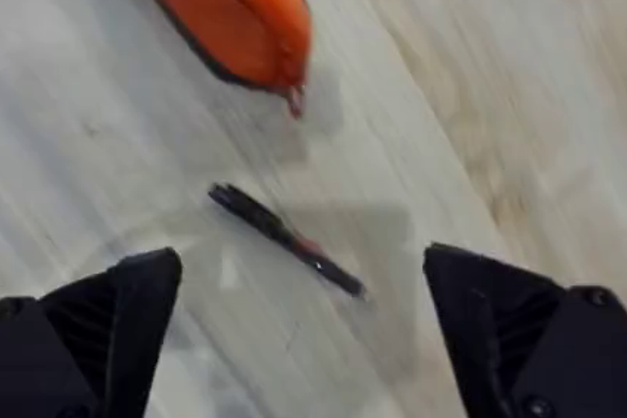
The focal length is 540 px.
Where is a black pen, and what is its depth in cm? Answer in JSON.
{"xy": [228, 196], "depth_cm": 36.6}
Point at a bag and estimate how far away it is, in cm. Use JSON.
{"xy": [236, 9], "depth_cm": 30.2}
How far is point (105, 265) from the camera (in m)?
0.366
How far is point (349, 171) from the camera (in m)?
0.386
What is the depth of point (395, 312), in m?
0.402
